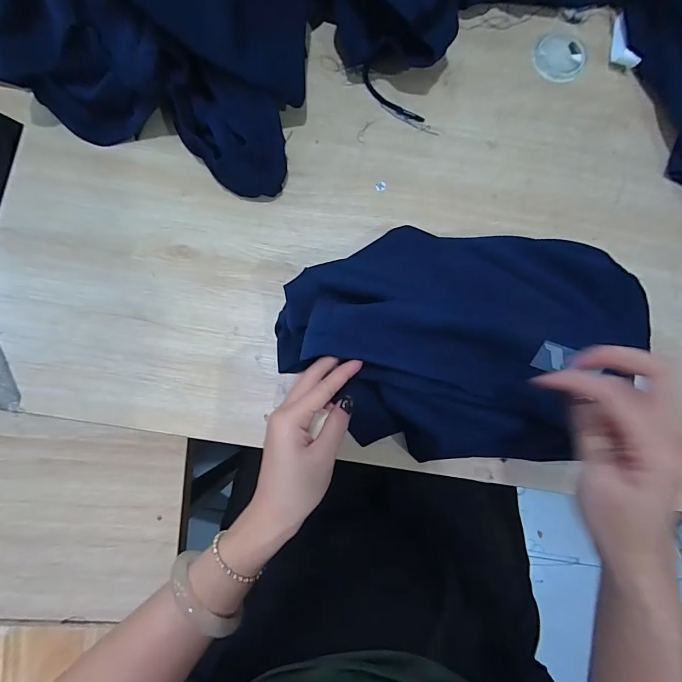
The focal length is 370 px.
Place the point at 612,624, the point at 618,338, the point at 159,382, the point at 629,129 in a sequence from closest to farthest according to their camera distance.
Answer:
the point at 612,624, the point at 618,338, the point at 159,382, the point at 629,129

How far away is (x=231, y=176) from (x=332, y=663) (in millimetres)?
444

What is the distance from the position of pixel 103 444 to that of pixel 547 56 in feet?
2.217

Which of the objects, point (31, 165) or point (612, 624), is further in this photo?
point (31, 165)

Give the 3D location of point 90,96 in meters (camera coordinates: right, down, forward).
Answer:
(-0.257, -0.251, 0.379)

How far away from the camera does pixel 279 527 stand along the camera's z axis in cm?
27.6

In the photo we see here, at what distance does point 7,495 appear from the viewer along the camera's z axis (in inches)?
16.02

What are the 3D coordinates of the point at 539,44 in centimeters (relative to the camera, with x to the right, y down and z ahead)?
(23.3, -34.9, 43.5)

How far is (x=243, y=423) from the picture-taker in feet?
1.242

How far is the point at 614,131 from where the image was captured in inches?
16.94

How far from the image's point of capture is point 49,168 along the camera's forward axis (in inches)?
16.30

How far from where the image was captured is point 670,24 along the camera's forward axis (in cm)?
40.1

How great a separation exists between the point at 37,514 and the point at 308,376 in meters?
0.350

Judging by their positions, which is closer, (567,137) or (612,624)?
(612,624)

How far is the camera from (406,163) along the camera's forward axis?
422 mm

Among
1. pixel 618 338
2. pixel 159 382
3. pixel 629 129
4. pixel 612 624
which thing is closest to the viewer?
pixel 612 624

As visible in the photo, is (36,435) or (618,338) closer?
(618,338)

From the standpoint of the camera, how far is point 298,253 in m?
0.406

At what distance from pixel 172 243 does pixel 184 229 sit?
21mm

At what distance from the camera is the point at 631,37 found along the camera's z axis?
0.433 meters

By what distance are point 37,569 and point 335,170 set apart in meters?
0.542

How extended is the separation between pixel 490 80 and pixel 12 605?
2.558ft

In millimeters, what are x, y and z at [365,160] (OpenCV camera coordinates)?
(28, -205, 420)
